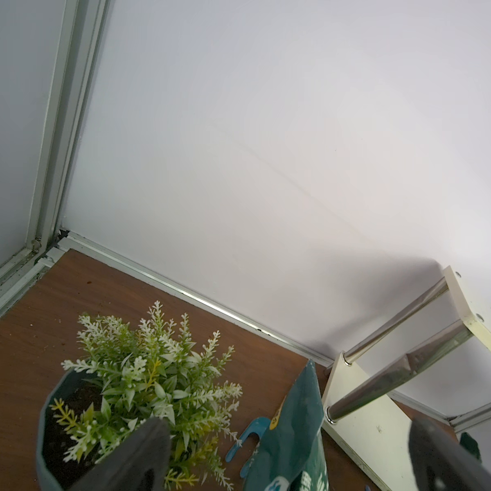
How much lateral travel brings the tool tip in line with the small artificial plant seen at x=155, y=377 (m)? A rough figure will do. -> Left: 0.10 m.
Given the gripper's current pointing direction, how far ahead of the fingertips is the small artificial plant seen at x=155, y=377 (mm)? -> 94 mm.
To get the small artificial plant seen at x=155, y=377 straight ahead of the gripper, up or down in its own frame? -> Down.
